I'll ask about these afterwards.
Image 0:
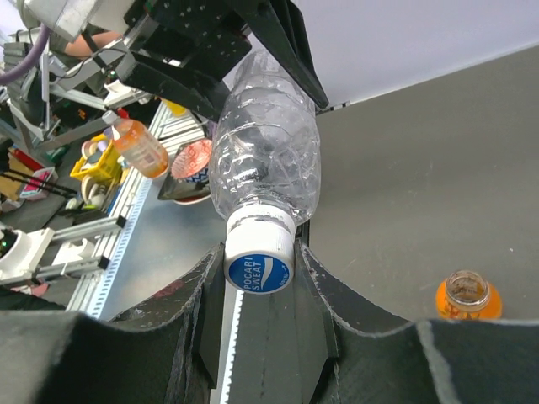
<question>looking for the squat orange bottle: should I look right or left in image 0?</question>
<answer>right</answer>
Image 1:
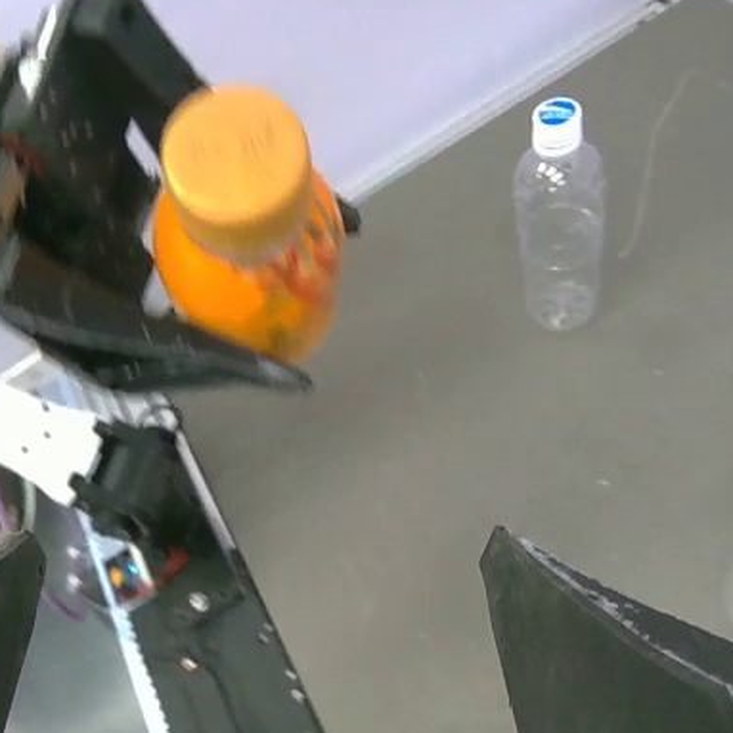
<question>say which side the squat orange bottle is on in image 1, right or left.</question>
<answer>left</answer>
